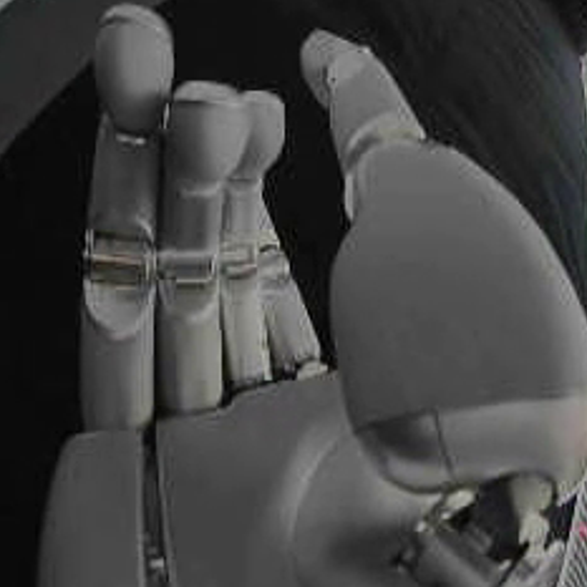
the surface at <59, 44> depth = 17.9 centimeters.
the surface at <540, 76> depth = 130.3 centimeters.
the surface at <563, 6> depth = 179.2 centimeters.
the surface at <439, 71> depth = 92.3 centimeters.
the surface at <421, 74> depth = 88.1 centimeters.
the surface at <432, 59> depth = 91.1 centimeters.
